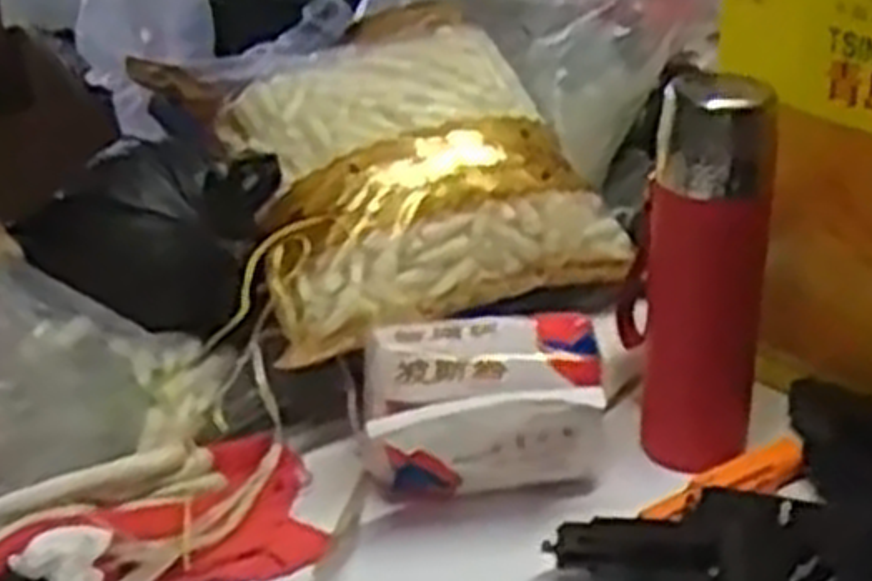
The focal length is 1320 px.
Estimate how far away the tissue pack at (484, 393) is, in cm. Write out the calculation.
Opposite edges: (363, 402), (608, 402)
Actual size ≈ 14.2 cm
Size in the image = 608 − 363 = 245 px
Distance = focal length × actual size / size in the image = 1320 × 14.2 / 245 = 76.5 cm
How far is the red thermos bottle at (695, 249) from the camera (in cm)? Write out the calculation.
Opposite edges: (716, 73), (672, 470)
Actual size ≈ 23.9 cm
Size in the image = √((716 − 672)² + (470 − 73)²) = 399 px
Distance = focal length × actual size / size in the image = 1320 × 23.9 / 399 = 79.1 cm
